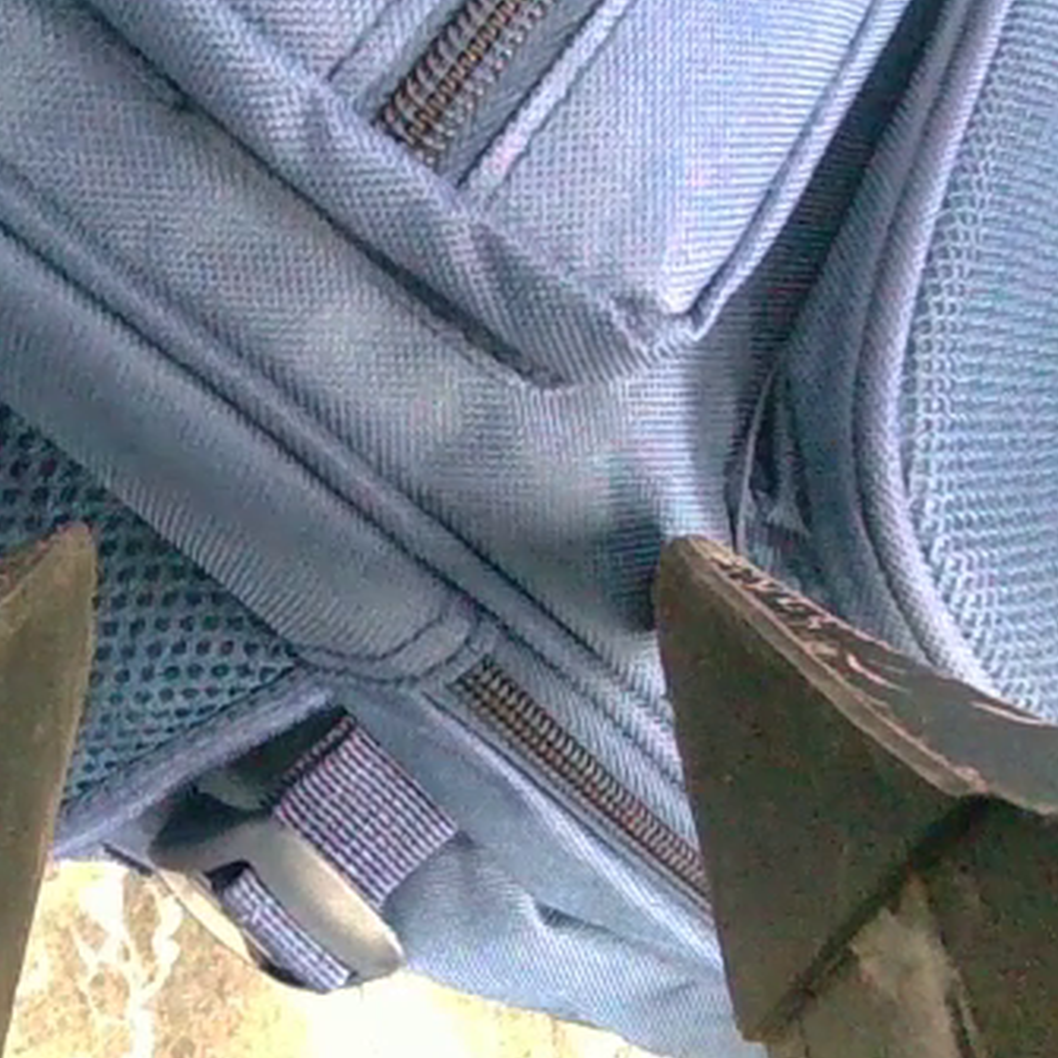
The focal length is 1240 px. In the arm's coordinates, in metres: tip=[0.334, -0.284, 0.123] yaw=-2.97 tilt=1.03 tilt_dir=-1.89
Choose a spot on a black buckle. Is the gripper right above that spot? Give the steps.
Black buckle: at (210, 838)
Spot straight below the gripper: (371, 559)
Error right in the image ≈ -0.012 m
Error up in the image ≈ -0.036 m
Image right, in the arm's axes = (cos(yaw), sin(yaw)) = (cos(-2.97), sin(-2.97)) = (-0.985, -0.171)
Image up, in the arm's axes = (-sin(yaw), cos(yaw)) = (0.171, -0.985)
Move = error right × image right + error up × image up = -0.012 × (-0.985, -0.171) + (-0.036) × (0.171, -0.985) = (0.006, 0.038) m
Target = tip + move = (0.334, -0.284) + (0.006, 0.038) = (0.340, -0.246) m
Length of the move = √(0.006² + 0.038²) = 0.038 m
Lined up (within 0.02 m)? 0.038 ≥ 0.02, so no
